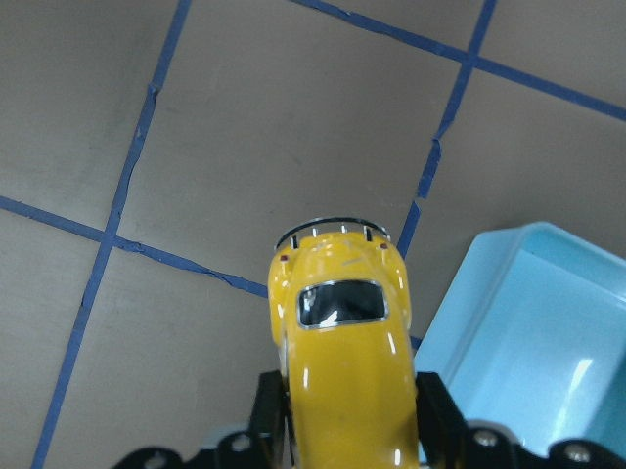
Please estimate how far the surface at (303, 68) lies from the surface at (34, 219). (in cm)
26.1 centimeters
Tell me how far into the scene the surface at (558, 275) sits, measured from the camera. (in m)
0.379 meters
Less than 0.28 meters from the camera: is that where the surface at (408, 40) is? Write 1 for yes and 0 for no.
0
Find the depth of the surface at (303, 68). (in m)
0.373 meters
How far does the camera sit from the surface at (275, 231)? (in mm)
383 millimeters
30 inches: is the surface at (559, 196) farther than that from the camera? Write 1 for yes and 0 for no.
0
